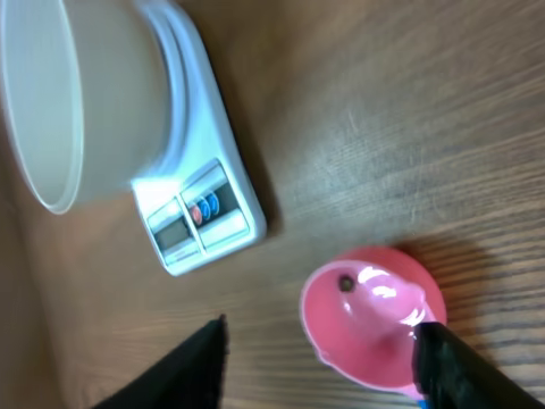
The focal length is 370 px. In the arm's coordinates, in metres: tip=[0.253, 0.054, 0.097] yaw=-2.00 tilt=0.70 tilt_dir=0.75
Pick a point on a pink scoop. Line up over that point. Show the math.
Pink scoop: pixel (359, 319)
Spot straight below the gripper: (465, 243)
Gap right in the picture ≈ -0.052 m
Gap up in the picture ≈ -0.051 m
Picture right, in the arm's axes = (cos(yaw), sin(yaw)) = (cos(-2.00), sin(-2.00)) = (-0.416, -0.909)
Picture up, in the arm's axes = (-sin(yaw), cos(yaw)) = (0.909, -0.416)
Move = gap right × picture right + gap up × picture up = -0.052 × (-0.416, -0.909) + (-0.051) × (0.909, -0.416) = (-0.025, 0.068) m
Goal = tip + move = (0.253, 0.054) + (-0.025, 0.068) = (0.228, 0.122) m
Length of the move = √((-0.025)² + 0.068²) = 0.072 m
Lined up before the move (within 0.02 m)? 0.072 ≥ 0.02, so no
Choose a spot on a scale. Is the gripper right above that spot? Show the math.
Scale: pixel (198, 205)
Spot straight below the gripper: (465, 243)
Gap right in the picture ≈ -0.201 m
Gap up in the picture ≈ -0.002 m
Picture right, in the arm's axes = (cos(yaw), sin(yaw)) = (cos(-2.00), sin(-2.00)) = (-0.416, -0.909)
Picture up, in the arm's axes = (-sin(yaw), cos(yaw)) = (0.909, -0.416)
Move = gap right × picture right + gap up × picture up = -0.201 × (-0.416, -0.909) + (-0.002) × (0.909, -0.416) = (0.082, 0.184) m
Goal = tip + move = (0.253, 0.054) + (0.082, 0.184) = (0.335, 0.238) m
Length of the move = √(0.082² + 0.184²) = 0.201 m
Lined up (within 0.02 m)? 0.201 ≥ 0.02, so no
